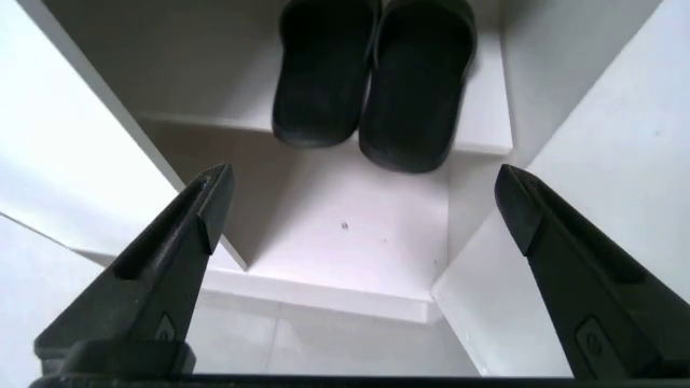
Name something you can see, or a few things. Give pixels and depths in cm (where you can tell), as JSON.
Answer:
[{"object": "bottom shelf", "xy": [356, 243]}, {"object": "slippers", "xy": [377, 75], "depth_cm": 25.0}]

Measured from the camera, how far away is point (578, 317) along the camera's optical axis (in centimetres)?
8.2

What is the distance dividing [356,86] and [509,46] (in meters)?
0.135

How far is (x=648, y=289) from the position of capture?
0.072 m

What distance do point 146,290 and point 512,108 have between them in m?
0.266

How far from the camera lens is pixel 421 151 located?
23.5 cm

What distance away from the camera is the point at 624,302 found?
70 mm

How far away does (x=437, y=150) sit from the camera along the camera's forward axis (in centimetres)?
23.7

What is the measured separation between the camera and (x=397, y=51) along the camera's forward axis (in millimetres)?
253

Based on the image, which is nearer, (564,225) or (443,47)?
(564,225)

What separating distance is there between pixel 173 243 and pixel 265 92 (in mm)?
249

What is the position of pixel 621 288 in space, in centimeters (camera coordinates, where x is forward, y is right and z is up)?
(7.2, 5.8, -2.0)

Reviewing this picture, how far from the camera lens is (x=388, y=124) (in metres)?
0.240

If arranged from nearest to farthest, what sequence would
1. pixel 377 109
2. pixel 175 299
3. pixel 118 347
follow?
pixel 118 347 < pixel 175 299 < pixel 377 109

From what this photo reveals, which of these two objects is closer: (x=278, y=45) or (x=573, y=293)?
(x=573, y=293)

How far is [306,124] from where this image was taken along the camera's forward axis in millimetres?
245

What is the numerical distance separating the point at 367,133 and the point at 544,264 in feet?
0.528

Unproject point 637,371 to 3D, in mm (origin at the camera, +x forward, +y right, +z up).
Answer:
(66, 56, -34)
